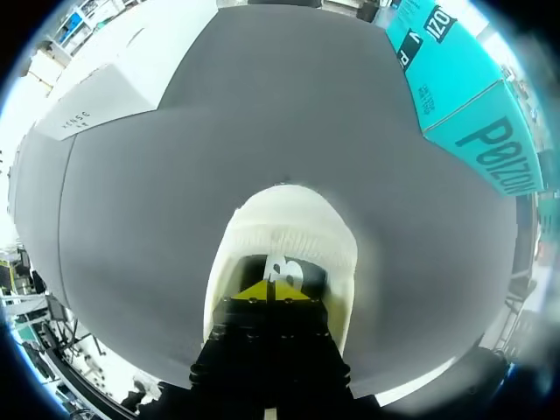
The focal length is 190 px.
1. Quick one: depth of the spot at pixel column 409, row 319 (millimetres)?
Roughly 157 millimetres from the viewpoint.
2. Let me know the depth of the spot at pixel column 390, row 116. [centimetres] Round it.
It's about 17 centimetres away.
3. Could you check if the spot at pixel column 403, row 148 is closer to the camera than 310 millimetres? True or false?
True
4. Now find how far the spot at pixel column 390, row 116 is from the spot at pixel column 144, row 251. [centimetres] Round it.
They're about 33 centimetres apart.
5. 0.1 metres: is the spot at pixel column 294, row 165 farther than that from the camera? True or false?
True
